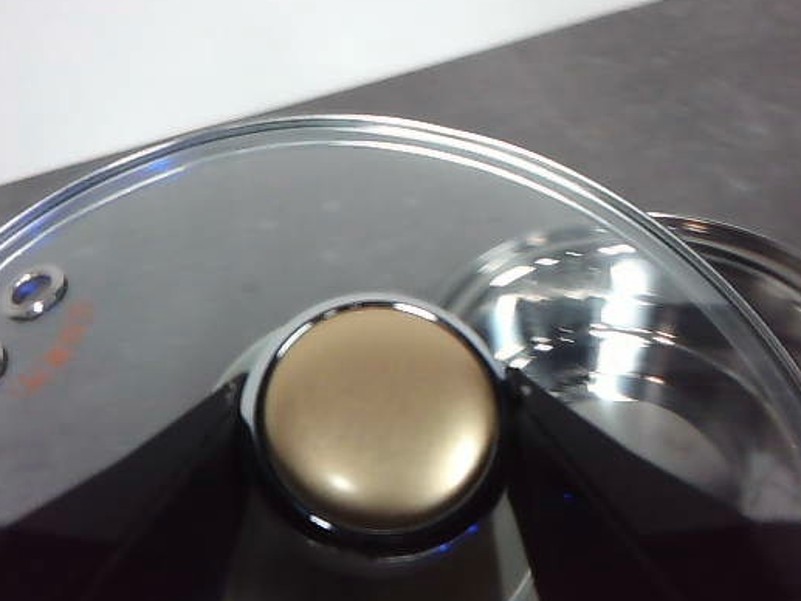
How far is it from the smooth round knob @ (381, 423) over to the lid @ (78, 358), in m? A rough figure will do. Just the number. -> 0.10
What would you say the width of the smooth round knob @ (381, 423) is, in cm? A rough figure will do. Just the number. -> 4
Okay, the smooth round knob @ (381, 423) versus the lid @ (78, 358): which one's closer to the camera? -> smooth round knob
